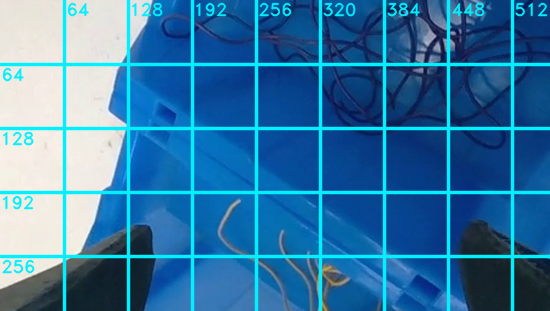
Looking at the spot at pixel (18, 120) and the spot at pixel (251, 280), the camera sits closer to the spot at pixel (251, 280).
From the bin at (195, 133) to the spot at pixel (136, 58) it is six centimetres.
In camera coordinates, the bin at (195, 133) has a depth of twenty-four centimetres.
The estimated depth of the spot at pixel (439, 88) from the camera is twenty-eight centimetres.
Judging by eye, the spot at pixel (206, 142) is twenty-four centimetres from the camera.
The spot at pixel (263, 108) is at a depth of twenty-seven centimetres.
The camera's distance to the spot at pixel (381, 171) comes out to twenty-six centimetres.
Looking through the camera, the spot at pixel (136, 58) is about twenty-seven centimetres away.
